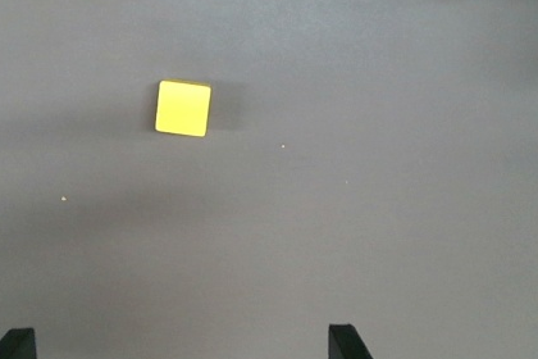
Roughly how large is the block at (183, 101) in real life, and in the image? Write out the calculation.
Real size: about 5.3 cm
Opposite edges: (180, 135), (185, 80)
Apparent size = sqrt((185 - 180)^2 + (135 - 80)^2) = 55 px
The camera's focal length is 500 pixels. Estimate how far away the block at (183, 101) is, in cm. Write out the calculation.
Depth = focal length * real size / apparent size = 500 * 5.3 / 55 = 48.2 cm
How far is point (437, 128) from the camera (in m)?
0.531
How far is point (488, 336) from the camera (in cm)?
58.4
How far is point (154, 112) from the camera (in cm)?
52.4
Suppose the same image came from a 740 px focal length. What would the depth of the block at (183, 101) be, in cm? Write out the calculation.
Depth = focal length * real size / apparent size = 740 * 5.3 / 55 = 71.3 cm
